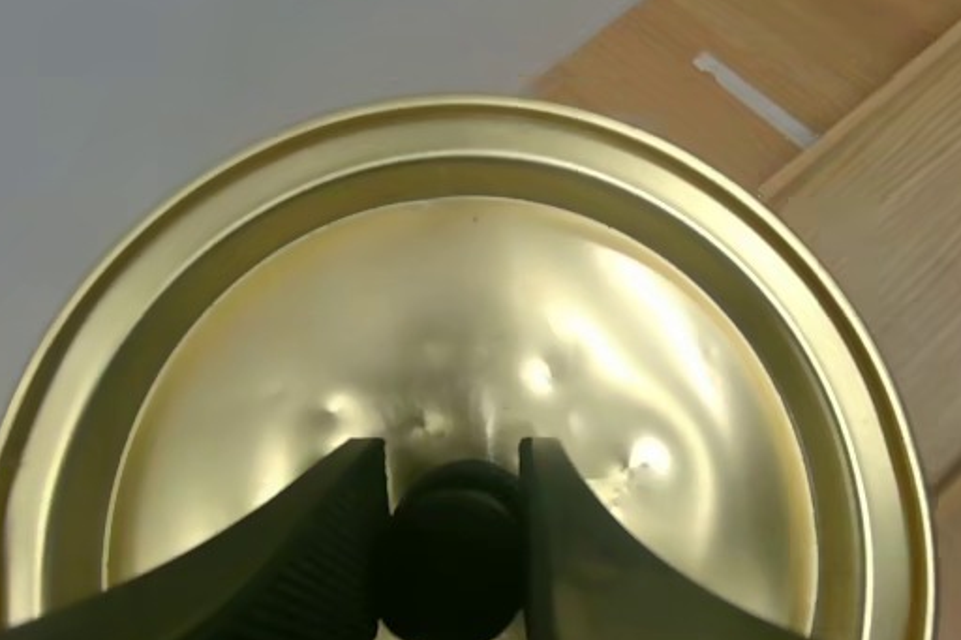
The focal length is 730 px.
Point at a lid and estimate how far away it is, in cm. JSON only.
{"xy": [445, 276], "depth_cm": 15.0}
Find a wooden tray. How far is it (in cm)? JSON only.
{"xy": [958, 203], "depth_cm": 36.1}
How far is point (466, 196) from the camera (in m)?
0.152
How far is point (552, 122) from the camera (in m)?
0.145
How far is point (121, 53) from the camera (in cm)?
36.3
